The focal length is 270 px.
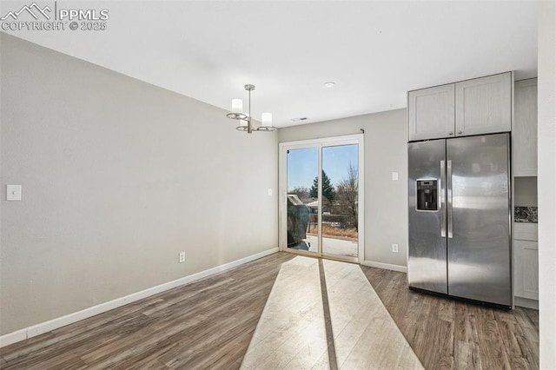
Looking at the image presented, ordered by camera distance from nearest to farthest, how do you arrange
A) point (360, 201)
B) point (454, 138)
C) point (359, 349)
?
point (359, 349) < point (454, 138) < point (360, 201)

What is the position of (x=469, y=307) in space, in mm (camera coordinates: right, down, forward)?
(2112, 1355, 2975)

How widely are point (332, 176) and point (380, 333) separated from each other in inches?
118

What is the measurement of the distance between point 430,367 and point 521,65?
3.03 metres

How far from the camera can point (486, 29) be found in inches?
85.2

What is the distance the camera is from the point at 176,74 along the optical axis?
3.00 m

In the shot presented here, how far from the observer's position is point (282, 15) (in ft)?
6.56

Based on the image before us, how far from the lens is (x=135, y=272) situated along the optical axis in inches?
123

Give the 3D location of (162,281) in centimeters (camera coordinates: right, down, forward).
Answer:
(-146, 123, 343)

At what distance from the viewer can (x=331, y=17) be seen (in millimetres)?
2023

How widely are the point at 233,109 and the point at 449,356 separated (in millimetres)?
2896

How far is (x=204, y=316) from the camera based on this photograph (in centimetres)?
277

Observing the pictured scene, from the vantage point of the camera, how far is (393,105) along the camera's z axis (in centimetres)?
410

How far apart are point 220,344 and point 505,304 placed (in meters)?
2.96

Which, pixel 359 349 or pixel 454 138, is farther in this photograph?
pixel 454 138

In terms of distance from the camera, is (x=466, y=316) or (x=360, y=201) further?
(x=360, y=201)

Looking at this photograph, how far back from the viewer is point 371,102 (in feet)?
12.9

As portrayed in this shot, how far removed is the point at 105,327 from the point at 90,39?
2604mm

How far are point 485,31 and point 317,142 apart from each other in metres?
3.14

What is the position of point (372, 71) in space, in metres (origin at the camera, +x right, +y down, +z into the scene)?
(1.02, -1.23, 2.93)

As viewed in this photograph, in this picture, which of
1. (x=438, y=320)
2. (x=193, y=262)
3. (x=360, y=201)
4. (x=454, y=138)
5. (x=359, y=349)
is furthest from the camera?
(x=360, y=201)

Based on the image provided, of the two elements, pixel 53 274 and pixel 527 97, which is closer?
pixel 53 274

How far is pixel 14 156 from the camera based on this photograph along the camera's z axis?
2.27 metres
